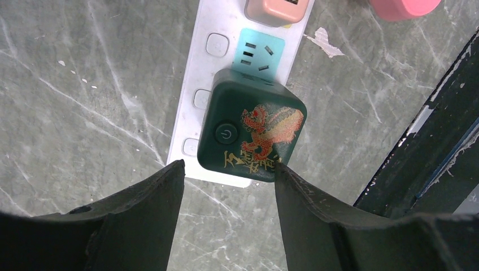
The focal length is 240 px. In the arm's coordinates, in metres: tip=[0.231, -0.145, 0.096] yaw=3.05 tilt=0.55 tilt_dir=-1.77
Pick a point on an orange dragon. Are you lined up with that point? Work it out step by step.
Orange dragon: pixel (271, 128)
Where the gripper would land: (228, 165)
Gap right in the picture ≈ 0.026 m
Gap up in the picture ≈ 0.024 m
Picture right, in the arm's axes = (cos(yaw), sin(yaw)) = (cos(3.05), sin(3.05)) = (-0.996, 0.091)
Picture up, in the arm's axes = (-sin(yaw), cos(yaw)) = (-0.091, -0.996)
Move = gap right · picture right + gap up · picture up = 0.026 · (-0.996, 0.091) + 0.024 · (-0.091, -0.996) = (-0.028, -0.022) m
New position = tip + move = (0.231, -0.145) + (-0.028, -0.022) = (0.203, -0.167) m
Distance to move = √((-0.028)² + (-0.022)²) = 0.036 m
Lined up (within 0.02 m)? 0.036 ≥ 0.02, so no
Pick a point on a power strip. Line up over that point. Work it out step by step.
Power strip: pixel (222, 22)
Where the gripper would land: (228, 165)
Gap right in the picture ≈ -0.003 m
Gap up in the picture ≈ 0.085 m
Picture right, in the arm's axes = (cos(yaw), sin(yaw)) = (cos(3.05), sin(3.05)) = (-0.996, 0.091)
Picture up, in the arm's axes = (-sin(yaw), cos(yaw)) = (-0.091, -0.996)
Move = gap right · picture right + gap up · picture up = -0.003 · (-0.996, 0.091) + 0.085 · (-0.091, -0.996) = (-0.005, -0.085) m
New position = tip + move = (0.231, -0.145) + (-0.005, -0.085) = (0.226, -0.230) m
Distance to move = √((-0.005)² + (-0.085)²) = 0.085 m
Lined up already (within 0.02 m)? 0.085 ≥ 0.02, so no
